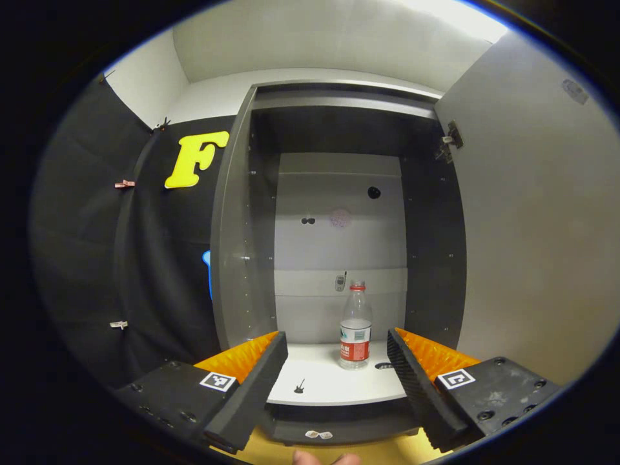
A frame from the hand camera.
Query: How far is the point at (224, 93) from where the picture was taken?
Result: ~85.5 centimeters.
Query: quick check: the point at (458, 245) or the point at (414, 260) closer to cam?
Result: The point at (458, 245).
Query: Along the viewing direction, how far away is the point at (324, 98)?
Result: ~29.9 centimeters.
Query: In this picture, how far from the camera is the point at (328, 86)?
Result: ~29.5 centimeters.
Query: For this photo, is the point at (263, 161) or the point at (349, 121) closer to the camera?
Result: The point at (349, 121).
Query: How far is the point at (324, 98) located from the point at (263, 161)?
Result: ~19.5 centimeters.
Query: distance from the point at (328, 86) to the point at (414, 260)?
Result: ~48.7 centimeters.
